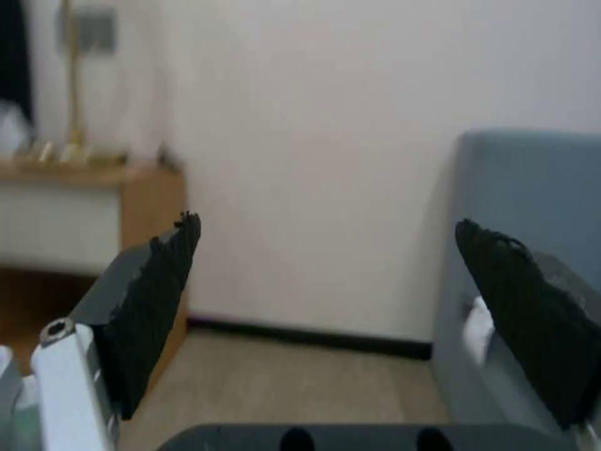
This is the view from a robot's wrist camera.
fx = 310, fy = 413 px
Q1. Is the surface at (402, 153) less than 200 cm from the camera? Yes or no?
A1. yes

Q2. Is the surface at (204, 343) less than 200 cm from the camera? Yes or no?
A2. yes

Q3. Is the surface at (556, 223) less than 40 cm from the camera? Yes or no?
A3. no

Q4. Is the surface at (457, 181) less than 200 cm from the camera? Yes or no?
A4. yes

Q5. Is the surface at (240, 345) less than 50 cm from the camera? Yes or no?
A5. no

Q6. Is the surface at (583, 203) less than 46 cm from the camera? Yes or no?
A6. no

